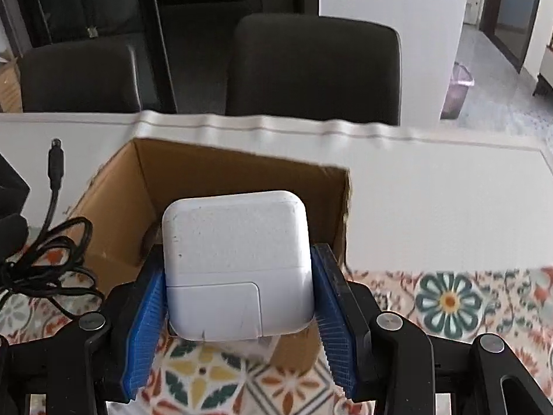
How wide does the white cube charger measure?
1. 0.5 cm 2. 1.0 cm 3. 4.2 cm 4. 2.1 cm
3
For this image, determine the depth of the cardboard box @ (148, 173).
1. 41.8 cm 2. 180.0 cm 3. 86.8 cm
1
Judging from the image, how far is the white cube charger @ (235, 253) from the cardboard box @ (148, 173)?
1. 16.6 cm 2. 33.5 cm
2
